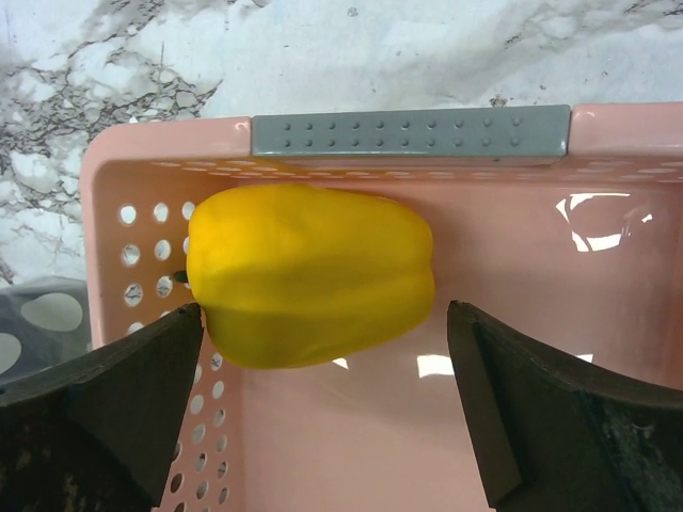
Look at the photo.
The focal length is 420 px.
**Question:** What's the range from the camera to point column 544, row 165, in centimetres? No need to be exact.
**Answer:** 11 cm

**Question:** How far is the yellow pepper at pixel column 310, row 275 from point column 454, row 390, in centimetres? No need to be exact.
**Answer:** 10 cm

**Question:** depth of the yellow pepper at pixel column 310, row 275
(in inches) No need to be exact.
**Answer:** 5 in

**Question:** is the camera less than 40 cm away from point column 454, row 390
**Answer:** yep

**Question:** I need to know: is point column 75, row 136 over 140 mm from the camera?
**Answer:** yep

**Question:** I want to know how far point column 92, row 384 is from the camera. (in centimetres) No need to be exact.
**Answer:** 8 cm

